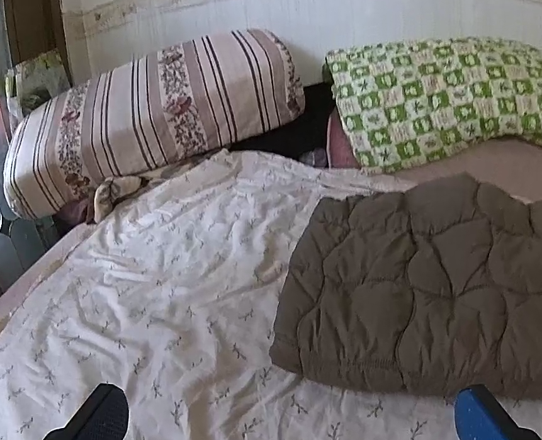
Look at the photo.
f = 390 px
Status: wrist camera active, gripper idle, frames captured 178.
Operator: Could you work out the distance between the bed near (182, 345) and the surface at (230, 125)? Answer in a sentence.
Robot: The distance is about 555mm.
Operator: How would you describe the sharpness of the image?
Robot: Somewhat soft, with smeared fine detail
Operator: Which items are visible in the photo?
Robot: The photo shows a bed with a white patterned sheet, a striped pillow, a green and white checked pillow, and a brown quilted item.
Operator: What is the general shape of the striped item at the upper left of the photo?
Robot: A plump, rounded rectangle
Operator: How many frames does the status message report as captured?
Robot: The status message reports 178 frames captured.
